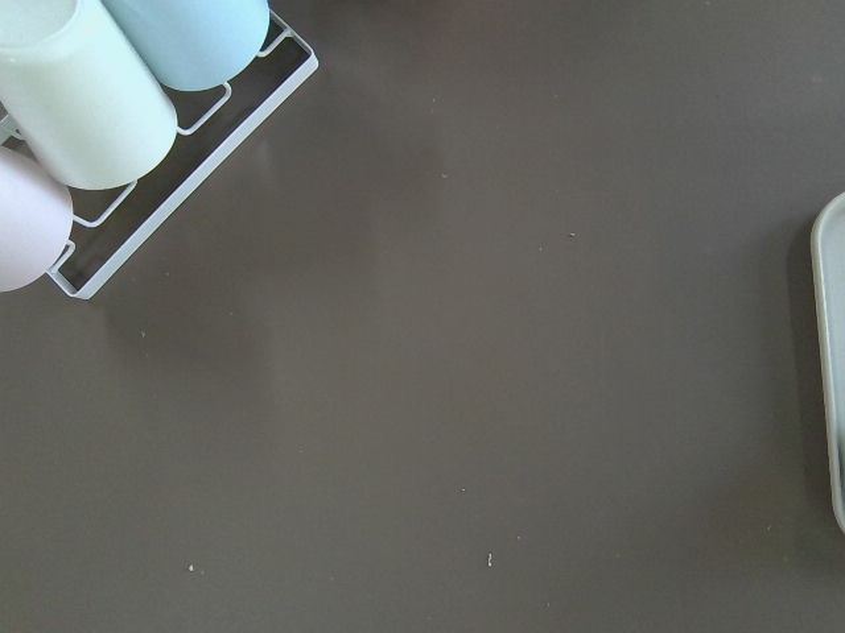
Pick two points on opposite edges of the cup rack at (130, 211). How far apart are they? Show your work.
Actual size ≈ 22.8 cm
Opposite edges: (49, 276), (291, 30)
Size in the image = sqrt((291 - 49)^2 + (276 - 30)^2) = 345 px
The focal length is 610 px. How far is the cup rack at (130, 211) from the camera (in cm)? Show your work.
Distance = focal length * actual size / size in the image = 610 * 22.8 / 345 = 40.3 cm
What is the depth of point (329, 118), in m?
0.41
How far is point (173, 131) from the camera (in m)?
0.33
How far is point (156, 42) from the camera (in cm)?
29.9
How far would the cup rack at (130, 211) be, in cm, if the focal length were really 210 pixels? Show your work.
Distance = focal length * actual size / size in the image = 210 * 22.8 / 345 = 13.9 cm
